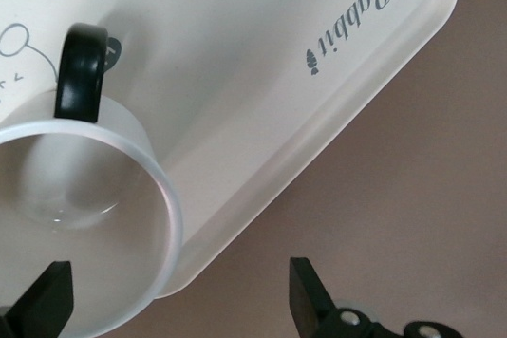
In the gripper's own frame, what's the up/down move from the current aim to the beige tray at (261, 40) in inches? Round it. 4 inches up
Is the beige tray at (261, 40) sitting left or right of the fingertips? Right
Is the white cup at (42, 229) left or right of the gripper, and by how much in inches? Round it. 3 inches left
If I'm looking through this camera, how far away is the beige tray at (261, 40) in inches? Round it. 9 inches
How far to go forward till I'm level with the white cup at (42, 229) in inches? Round it. 2 inches
